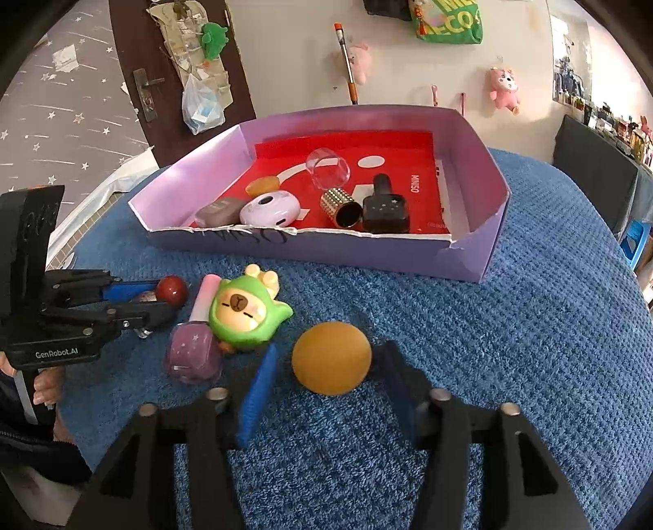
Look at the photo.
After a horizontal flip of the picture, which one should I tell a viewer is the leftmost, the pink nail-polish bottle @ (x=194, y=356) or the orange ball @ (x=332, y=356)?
the orange ball
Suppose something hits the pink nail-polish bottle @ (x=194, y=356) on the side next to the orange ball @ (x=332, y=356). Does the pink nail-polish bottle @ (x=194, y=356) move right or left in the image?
left
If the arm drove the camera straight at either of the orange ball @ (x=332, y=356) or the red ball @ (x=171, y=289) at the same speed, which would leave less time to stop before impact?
the orange ball
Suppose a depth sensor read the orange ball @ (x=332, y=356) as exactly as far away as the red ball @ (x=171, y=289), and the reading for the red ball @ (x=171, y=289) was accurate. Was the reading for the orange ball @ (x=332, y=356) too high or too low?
too high
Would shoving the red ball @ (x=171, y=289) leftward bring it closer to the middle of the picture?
no
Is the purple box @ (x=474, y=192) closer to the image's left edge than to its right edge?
no
